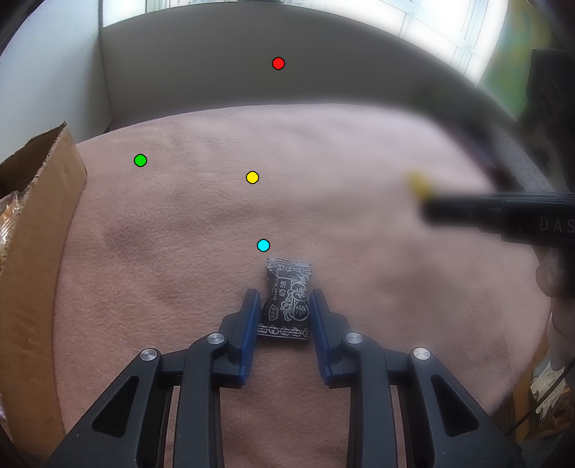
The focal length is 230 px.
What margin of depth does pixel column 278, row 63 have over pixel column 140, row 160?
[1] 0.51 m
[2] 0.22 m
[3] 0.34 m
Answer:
3
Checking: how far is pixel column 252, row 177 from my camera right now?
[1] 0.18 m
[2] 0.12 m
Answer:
1
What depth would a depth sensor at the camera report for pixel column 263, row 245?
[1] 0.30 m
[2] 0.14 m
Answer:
2
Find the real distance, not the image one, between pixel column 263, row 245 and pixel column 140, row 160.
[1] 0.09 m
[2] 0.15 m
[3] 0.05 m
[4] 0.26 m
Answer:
2
